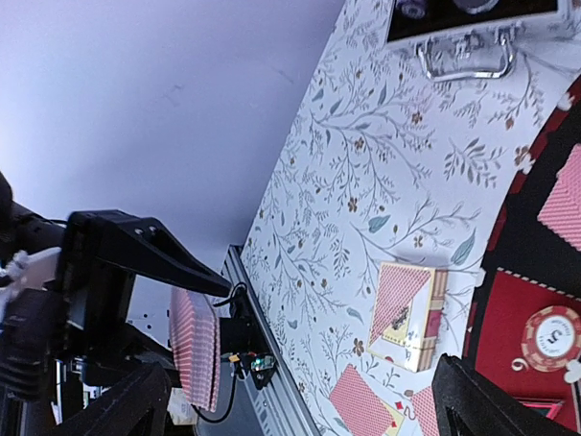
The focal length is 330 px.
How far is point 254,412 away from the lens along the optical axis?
0.498 meters

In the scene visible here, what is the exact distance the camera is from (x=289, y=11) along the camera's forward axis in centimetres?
49.6

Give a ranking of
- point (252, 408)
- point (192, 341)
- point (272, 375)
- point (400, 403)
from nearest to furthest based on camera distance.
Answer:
point (192, 341), point (400, 403), point (272, 375), point (252, 408)

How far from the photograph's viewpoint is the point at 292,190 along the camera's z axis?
0.511m

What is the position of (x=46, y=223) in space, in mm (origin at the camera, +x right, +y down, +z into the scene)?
(-170, 4, 185)

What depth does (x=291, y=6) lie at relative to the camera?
0.491 metres

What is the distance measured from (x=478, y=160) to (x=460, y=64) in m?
0.103

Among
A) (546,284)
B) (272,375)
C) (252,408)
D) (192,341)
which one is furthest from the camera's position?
(252,408)

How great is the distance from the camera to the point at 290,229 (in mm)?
499

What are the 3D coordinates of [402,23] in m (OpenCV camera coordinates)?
(0.123, -0.214, 0.303)

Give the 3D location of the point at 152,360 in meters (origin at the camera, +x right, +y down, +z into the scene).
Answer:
(-0.097, 0.100, 0.202)

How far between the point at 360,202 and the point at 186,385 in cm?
27.4

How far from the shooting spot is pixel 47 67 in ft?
1.305

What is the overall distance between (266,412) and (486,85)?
53.1 centimetres

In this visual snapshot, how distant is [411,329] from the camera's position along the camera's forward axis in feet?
0.828

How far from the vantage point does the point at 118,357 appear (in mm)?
176

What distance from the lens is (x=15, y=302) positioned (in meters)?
0.103

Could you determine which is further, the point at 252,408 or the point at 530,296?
the point at 252,408

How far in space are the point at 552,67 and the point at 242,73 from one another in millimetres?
480

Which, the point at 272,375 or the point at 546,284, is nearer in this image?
the point at 546,284

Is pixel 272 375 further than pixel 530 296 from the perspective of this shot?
Yes

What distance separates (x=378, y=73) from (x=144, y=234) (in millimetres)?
333

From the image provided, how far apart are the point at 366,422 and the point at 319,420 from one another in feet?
0.282
